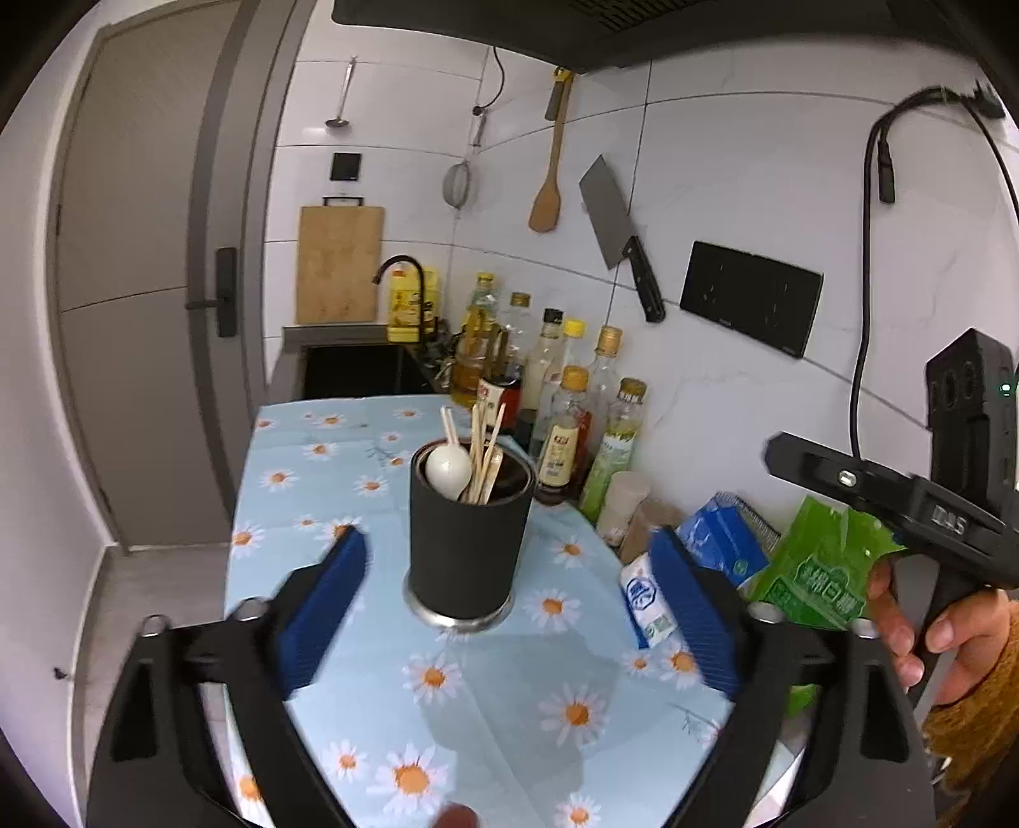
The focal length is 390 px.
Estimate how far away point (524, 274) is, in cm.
78.1
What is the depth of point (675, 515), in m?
0.444
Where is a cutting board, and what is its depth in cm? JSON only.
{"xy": [337, 239], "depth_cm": 99.0}
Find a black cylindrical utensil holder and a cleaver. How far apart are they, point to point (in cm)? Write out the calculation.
Black cylindrical utensil holder: at (465, 550), depth ~ 31.0 cm
Cleaver: at (603, 199), depth ~ 51.9 cm
Offset in the image plane ~ 48.2 cm
Depth offset = 51.9 - 31.0 = 20.9 cm
Straight-line distance = sqrt(offset in the image plane**2 + depth offset**2) = sqrt(48.2**2 + 20.9**2) = 52.5 cm
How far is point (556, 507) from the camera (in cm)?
56.2
